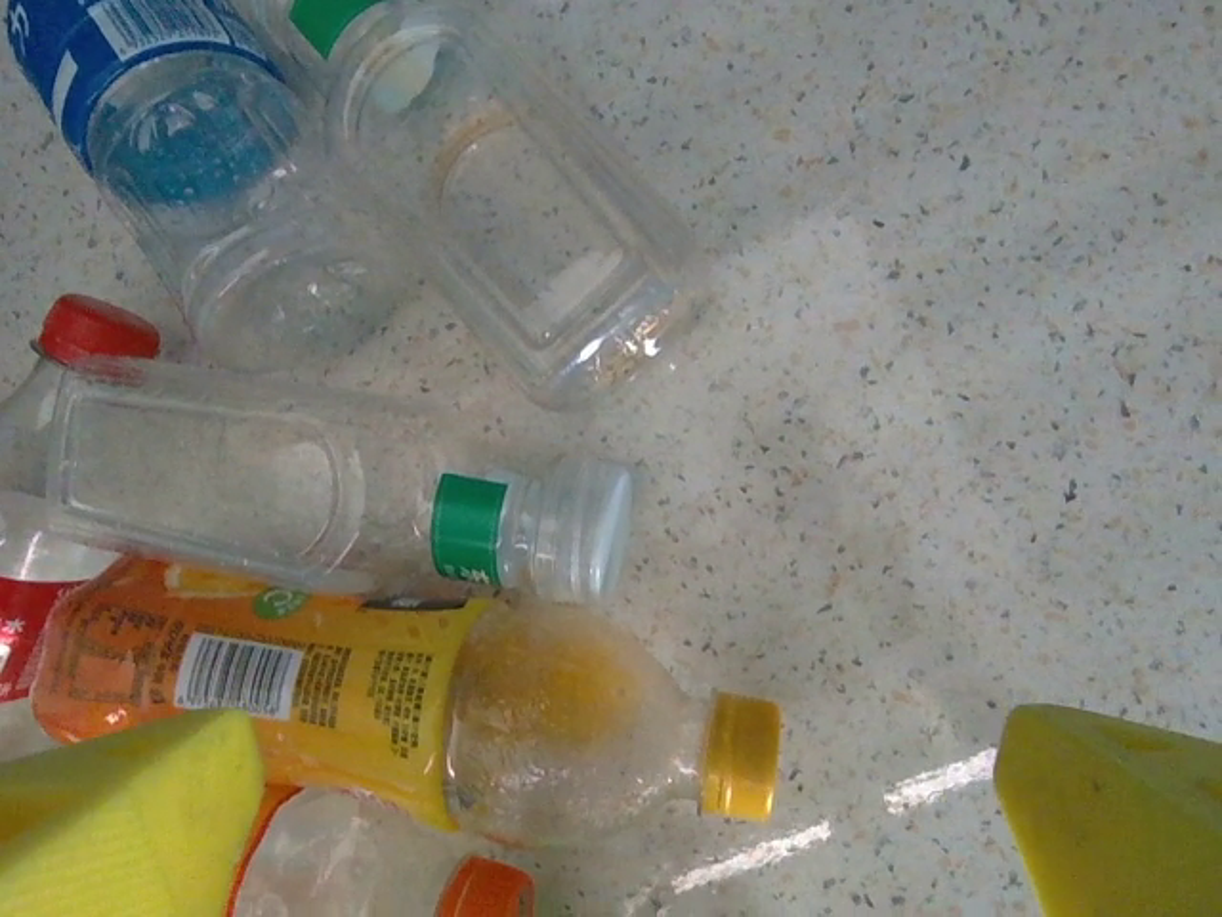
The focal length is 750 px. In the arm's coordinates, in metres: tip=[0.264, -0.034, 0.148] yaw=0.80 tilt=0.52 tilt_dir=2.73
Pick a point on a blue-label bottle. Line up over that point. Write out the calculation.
Blue-label bottle: pixel (163, 96)
Going straight down, the gripper lands at: (713, 591)
Error right in the image ≈ -0.141 m
Error up in the image ≈ 0.138 m
Image right, in the arm's axes = (cos(yaw), sin(yaw)) = (cos(0.80), sin(0.80)) = (0.697, 0.717)
Image up, in the arm's axes = (-sin(yaw), cos(yaw)) = (-0.717, 0.697)
Move = error right × image right + error up × image up = -0.141 × (0.697, 0.717) + 0.138 × (-0.717, 0.697) = (-0.197, -0.005) m
Goal = tip + move = (0.264, -0.034) + (-0.197, -0.005) = (0.067, -0.039) m
Distance to move = √((-0.197)² + (-0.005)²) = 0.197 m
Already lined up (within 0.02 m)? 0.197 ≥ 0.02, so no
